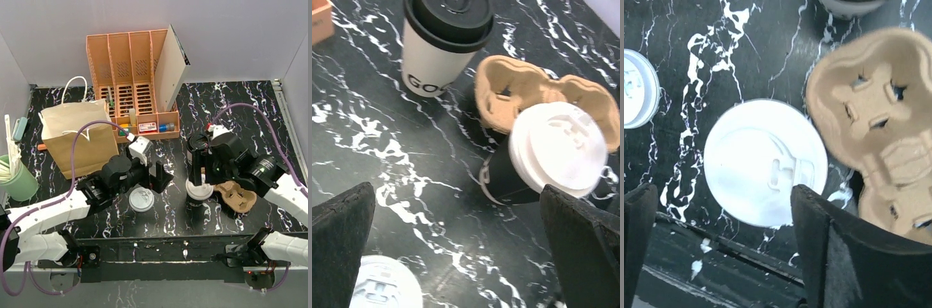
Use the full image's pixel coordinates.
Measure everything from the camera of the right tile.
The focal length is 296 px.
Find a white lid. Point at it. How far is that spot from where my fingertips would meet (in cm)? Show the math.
Where the fingertips would meet: at (721, 190), depth ≈ 14.9 cm
White lid: at (765, 162), depth ≈ 19.9 cm
Ahead = object depth - fingertip depth = 19.9 - 14.9 = 5.0 cm
Right of the fingertips ≈ 2.6 cm
Down from the fingertips ≈ -1.3 cm
Straight-line distance = √(ahead² + right² + down²) = √(5.0² + 2.6² + (-1.3)²) = 5.8 cm
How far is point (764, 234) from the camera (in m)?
0.339
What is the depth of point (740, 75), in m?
0.310
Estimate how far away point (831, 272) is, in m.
0.091
